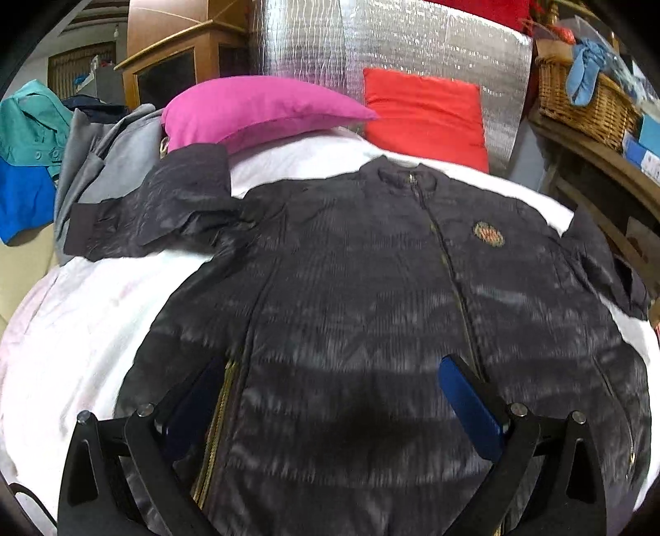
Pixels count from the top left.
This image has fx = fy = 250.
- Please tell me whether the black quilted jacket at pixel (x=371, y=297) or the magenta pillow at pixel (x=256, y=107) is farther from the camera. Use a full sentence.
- Of the black quilted jacket at pixel (x=371, y=297) and the magenta pillow at pixel (x=256, y=107), the one farther from the camera is the magenta pillow.
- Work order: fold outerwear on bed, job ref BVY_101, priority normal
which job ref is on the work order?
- BVY_101
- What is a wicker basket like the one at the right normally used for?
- It's normally used for holding and storing loose items.
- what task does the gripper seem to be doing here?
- Handling or folding a jacket
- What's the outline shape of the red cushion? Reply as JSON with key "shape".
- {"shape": "roughly square"}
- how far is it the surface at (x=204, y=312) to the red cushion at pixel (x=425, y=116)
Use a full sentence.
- The vector from the surface at (x=204, y=312) to the red cushion at pixel (x=425, y=116) has a length of 31.8in.
